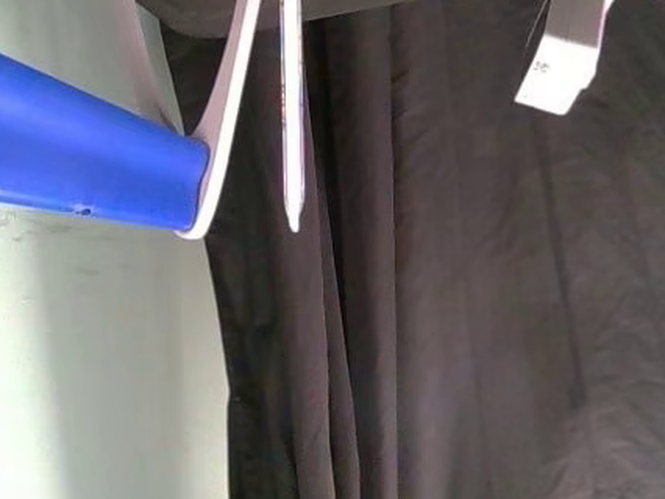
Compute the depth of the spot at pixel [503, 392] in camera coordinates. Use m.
Approx. 1.145 metres.
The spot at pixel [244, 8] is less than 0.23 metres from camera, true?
No.
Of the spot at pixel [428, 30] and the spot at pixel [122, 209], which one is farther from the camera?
The spot at pixel [428, 30].
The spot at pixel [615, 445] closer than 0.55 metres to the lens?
No.
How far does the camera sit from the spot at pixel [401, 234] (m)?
Approx. 1.076 metres.
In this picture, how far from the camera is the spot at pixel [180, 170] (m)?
Approx. 0.455 metres.
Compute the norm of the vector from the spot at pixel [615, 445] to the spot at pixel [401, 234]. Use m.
Approx. 0.561 metres.
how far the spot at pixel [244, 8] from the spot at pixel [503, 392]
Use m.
Approx. 0.888 metres.
